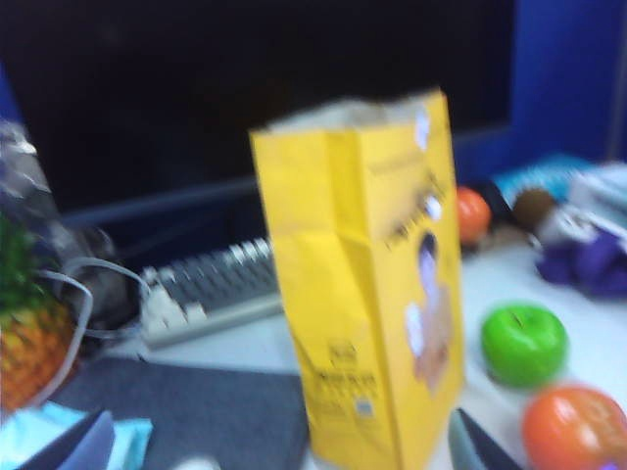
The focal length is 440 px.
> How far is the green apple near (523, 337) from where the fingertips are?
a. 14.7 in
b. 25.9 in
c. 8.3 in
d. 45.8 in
a.
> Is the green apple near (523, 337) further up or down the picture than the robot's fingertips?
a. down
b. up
b.
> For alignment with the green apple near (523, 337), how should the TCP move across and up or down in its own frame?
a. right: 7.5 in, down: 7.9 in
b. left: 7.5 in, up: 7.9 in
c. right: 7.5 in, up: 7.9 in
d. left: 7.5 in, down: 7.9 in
a.
